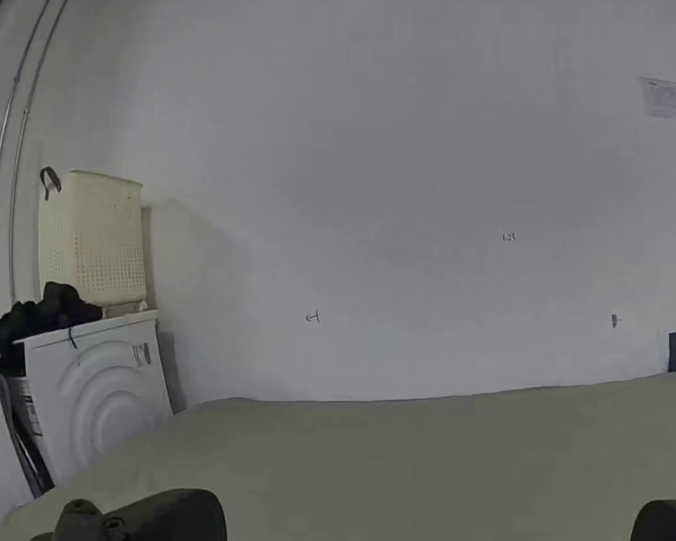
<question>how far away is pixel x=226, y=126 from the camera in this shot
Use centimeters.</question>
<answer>131.5</answer>
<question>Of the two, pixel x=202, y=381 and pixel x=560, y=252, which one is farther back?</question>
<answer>pixel x=202, y=381</answer>
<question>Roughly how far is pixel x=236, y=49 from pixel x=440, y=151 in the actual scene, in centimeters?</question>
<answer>97.5</answer>
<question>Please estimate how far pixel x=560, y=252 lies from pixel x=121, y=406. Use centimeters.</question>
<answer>146.1</answer>
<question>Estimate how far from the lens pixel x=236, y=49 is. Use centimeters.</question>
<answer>132.8</answer>
